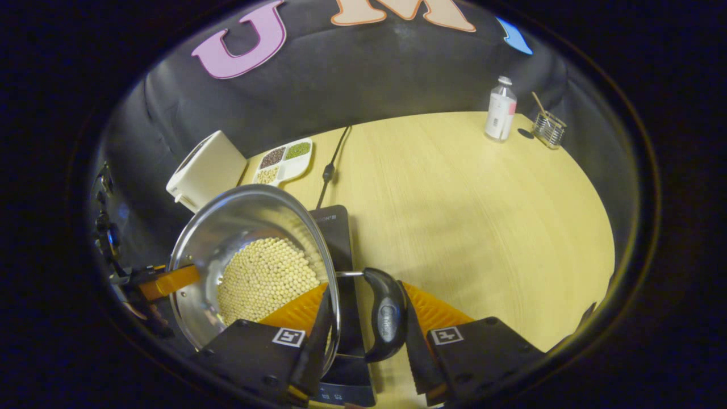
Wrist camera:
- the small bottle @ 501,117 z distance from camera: 25.9 cm.
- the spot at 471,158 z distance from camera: 31.0 cm.
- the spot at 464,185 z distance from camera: 28.0 cm.
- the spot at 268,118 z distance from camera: 38.5 cm.
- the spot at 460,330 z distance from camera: 6.0 cm.
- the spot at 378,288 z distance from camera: 11.7 cm.
